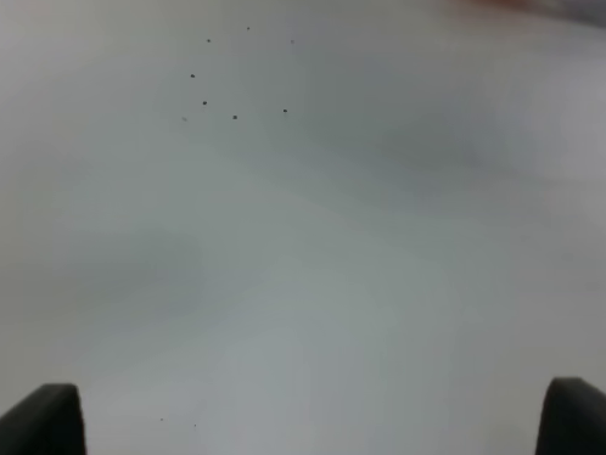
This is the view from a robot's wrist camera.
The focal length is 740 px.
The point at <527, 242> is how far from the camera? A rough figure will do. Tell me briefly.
19 in.

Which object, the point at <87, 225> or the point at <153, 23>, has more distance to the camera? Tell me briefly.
the point at <153, 23>

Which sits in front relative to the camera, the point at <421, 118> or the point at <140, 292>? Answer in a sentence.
That's the point at <140, 292>.

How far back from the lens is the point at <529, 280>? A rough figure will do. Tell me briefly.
19 in from the camera.

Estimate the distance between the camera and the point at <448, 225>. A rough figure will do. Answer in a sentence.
The depth is 19 in.

